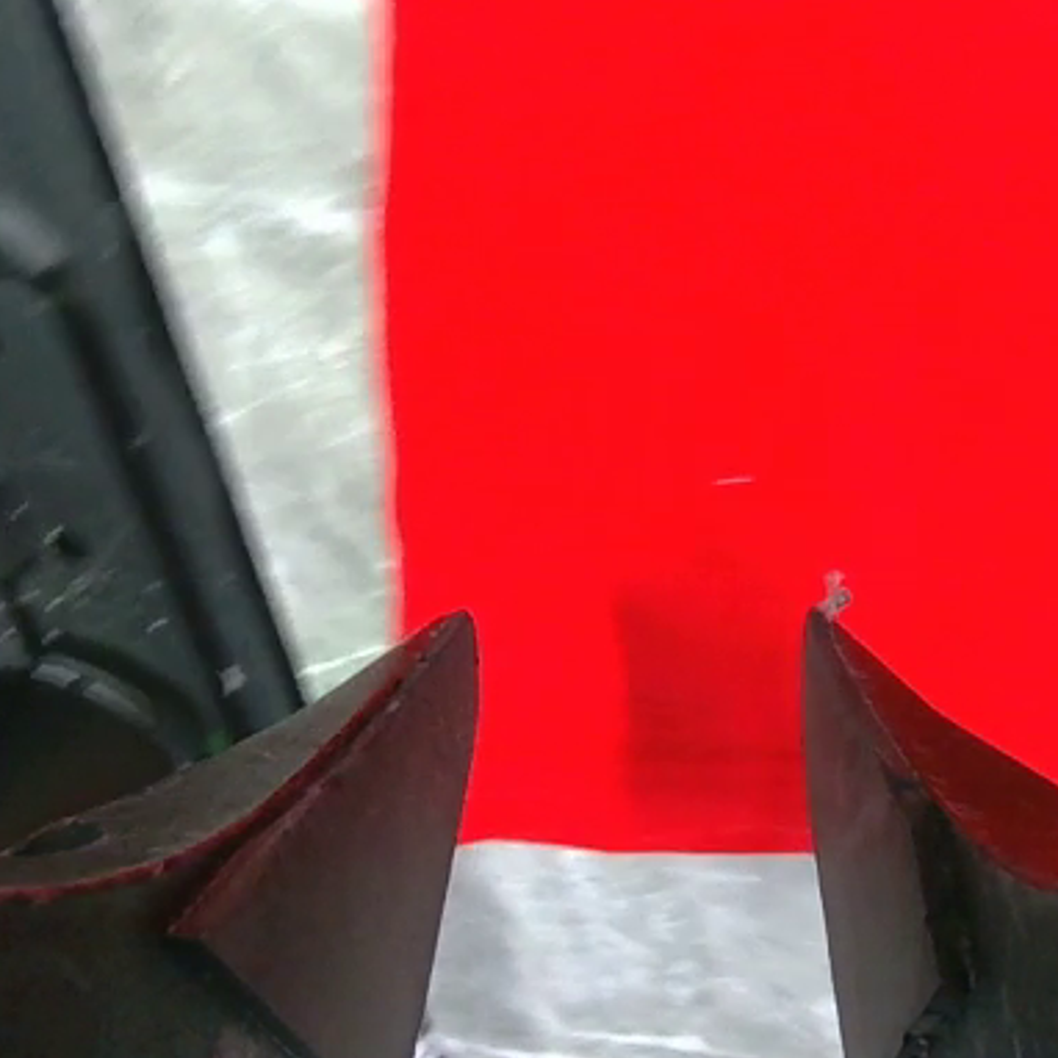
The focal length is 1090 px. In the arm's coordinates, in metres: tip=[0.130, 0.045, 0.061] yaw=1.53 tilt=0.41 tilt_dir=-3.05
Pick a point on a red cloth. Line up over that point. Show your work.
Red cloth: at (1017, 242)
Going straight down, the gripper lands at: (663, 472)
Offset right in the image ≈ 0.057 m
Offset up in the image ≈ 0.041 m
Image right, in the arm's axes = (cos(yaw), sin(yaw)) = (cos(1.53), sin(1.53)) = (0.041, 0.999)
Image up, in the arm's axes = (-sin(yaw), cos(yaw)) = (-0.999, 0.041)
Move = offset right × image right + offset up × image up = 0.057 × (0.041, 0.999) + 0.041 × (-0.999, 0.041) = (-0.039, 0.059) m
Target = tip + move = (0.130, 0.045) + (-0.039, 0.059) = (0.091, 0.104) m
Distance to move = √((-0.039)² + 0.059²) = 0.071 m
Lined up before moving (within 0.02 m)? 0.071 ≥ 0.02, so no
